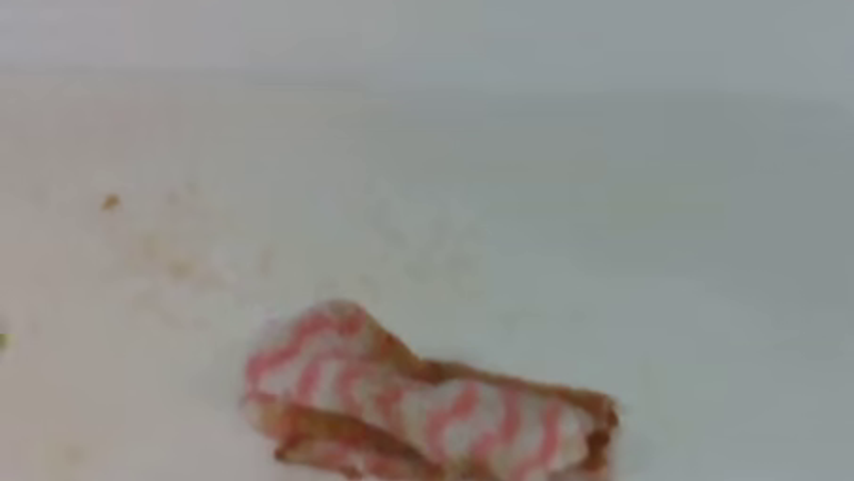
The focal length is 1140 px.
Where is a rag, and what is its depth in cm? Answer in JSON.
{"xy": [425, 406], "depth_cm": 32.8}
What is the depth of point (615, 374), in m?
0.39
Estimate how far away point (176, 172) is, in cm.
47.5
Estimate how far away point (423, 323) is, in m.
0.41
